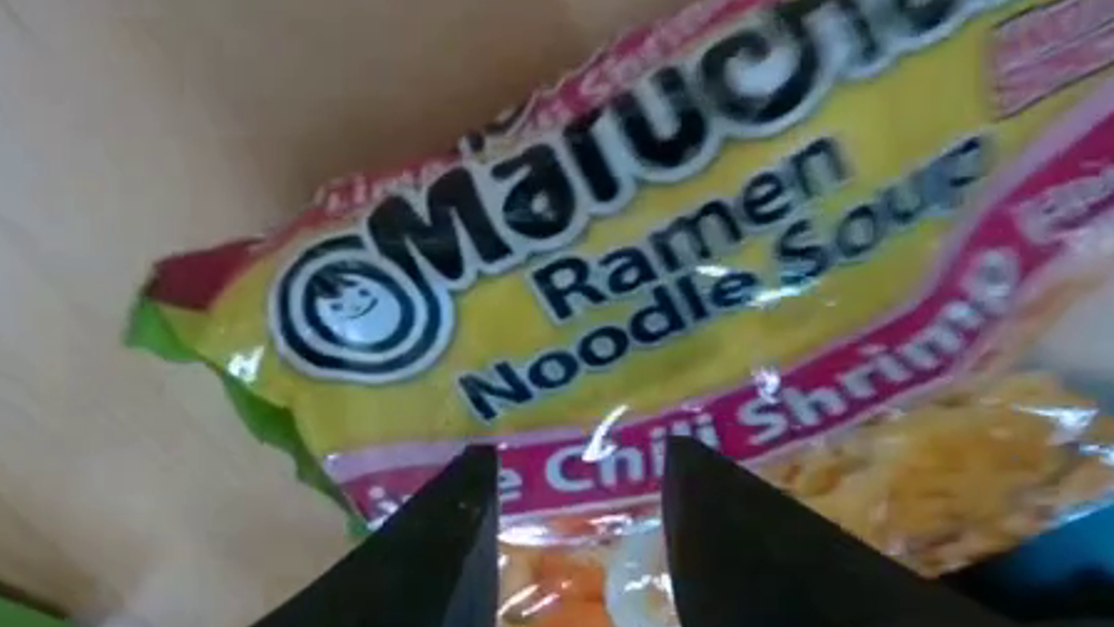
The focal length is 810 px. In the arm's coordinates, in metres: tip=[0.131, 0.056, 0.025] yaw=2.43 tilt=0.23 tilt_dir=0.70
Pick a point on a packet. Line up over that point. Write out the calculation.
Packet: pixel (752, 322)
Where the gripper would land: (577, 445)
Gap right in the image ~ 0.023 m
Gap up in the image ~ 0.018 m
Image right, in the arm's axes = (cos(yaw), sin(yaw)) = (cos(2.43), sin(2.43)) = (-0.757, 0.653)
Image up, in the arm's axes = (-sin(yaw), cos(yaw)) = (-0.653, -0.757)
Move = gap right * image right + gap up * image up = 0.023 * (-0.757, 0.653) + 0.018 * (-0.653, -0.757) = (-0.029, 0.001) m
New position = tip + move = (0.131, 0.056) + (-0.029, 0.001) = (0.102, 0.057) m
Length of the move = sqrt((-0.029)**2 + 0.001**2) = 0.029 m
Lined up already (within 0.02 m)? 0.029 >= 0.02, so no
